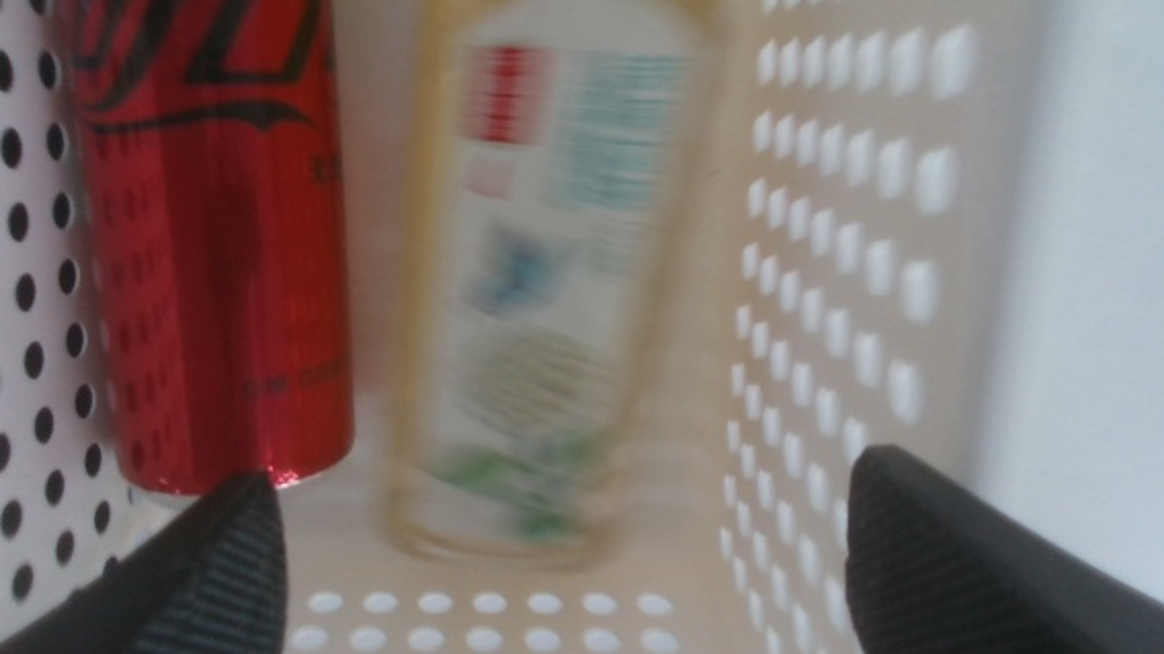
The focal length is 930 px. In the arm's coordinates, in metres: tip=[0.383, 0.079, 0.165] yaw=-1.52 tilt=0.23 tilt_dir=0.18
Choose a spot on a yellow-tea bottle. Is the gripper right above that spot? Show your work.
Yellow-tea bottle: at (554, 251)
Spot straight below the gripper: (578, 348)
Offset right in the image ≈ -0.005 m
Offset up in the image ≈ 0.024 m
Image right, in the arm's axes = (cos(yaw), sin(yaw)) = (cos(-1.52), sin(-1.52)) = (0.051, -0.999)
Image up, in the arm's axes = (-sin(yaw), cos(yaw)) = (0.999, 0.051)
Move = offset right × image right + offset up × image up = -0.005 × (0.051, -0.999) + 0.024 × (0.999, 0.051) = (0.024, 0.006) m
Target = tip + move = (0.383, 0.079) + (0.024, 0.006) = (0.407, 0.085) m
Length of the move = √(0.024² + 0.006²) = 0.025 m
Lined up (within 0.02 m)? 0.025 ≥ 0.02, so no
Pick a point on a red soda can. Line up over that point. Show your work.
Red soda can: at (205, 191)
Spot straight below the gripper: (578, 348)
Offset right in the image ≈ -0.076 m
Offset up in the image ≈ 0.042 m
Image right, in the arm's axes = (cos(yaw), sin(yaw)) = (cos(-1.52), sin(-1.52)) = (0.051, -0.999)
Image up, in the arm's axes = (-sin(yaw), cos(yaw)) = (0.999, 0.051)
Move = offset right × image right + offset up × image up = -0.076 × (0.051, -0.999) + 0.042 × (0.999, 0.051) = (0.038, 0.078) m
Target = tip + move = (0.383, 0.079) + (0.038, 0.078) = (0.421, 0.157) m
Length of the move = √(0.038² + 0.078²) = 0.087 m
Lined up to begin with (within 0.02 m)? 0.087 ≥ 0.02, so no
